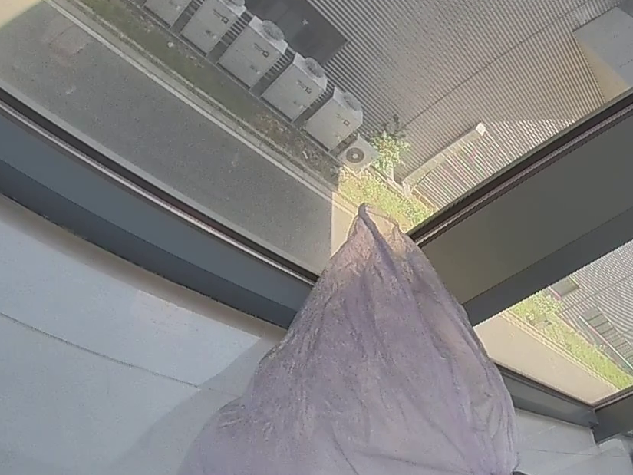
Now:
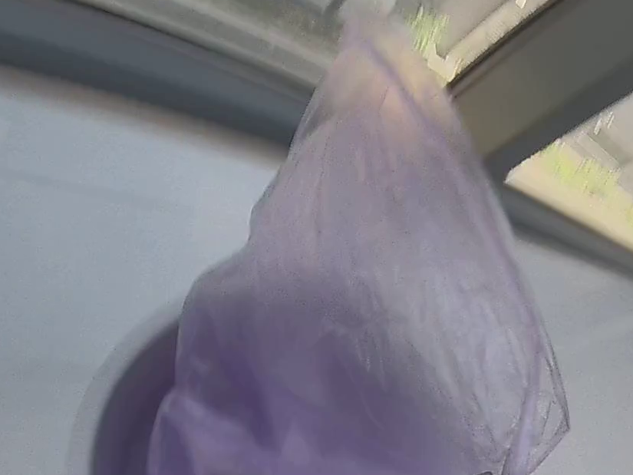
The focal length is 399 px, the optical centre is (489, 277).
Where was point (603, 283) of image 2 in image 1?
[535, 430]
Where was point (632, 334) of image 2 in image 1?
out of view
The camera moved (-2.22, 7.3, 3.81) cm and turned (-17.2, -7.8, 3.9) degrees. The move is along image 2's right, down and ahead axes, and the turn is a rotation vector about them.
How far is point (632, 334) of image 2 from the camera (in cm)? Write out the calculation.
Same point in image 1: out of view, so can't triangulate
Estimated depth ~ 127.3 cm
